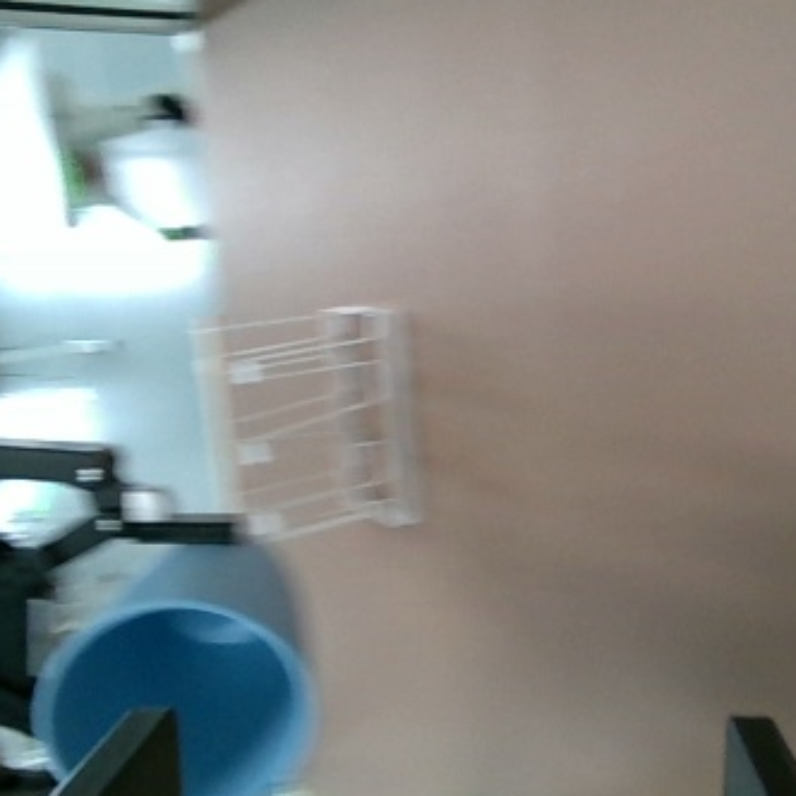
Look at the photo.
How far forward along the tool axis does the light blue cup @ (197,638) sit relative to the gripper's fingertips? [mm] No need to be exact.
Roughly 142 millimetres
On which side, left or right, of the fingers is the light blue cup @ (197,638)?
Left
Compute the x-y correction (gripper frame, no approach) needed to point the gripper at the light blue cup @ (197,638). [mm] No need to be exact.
Left 96 millimetres, down 38 millimetres
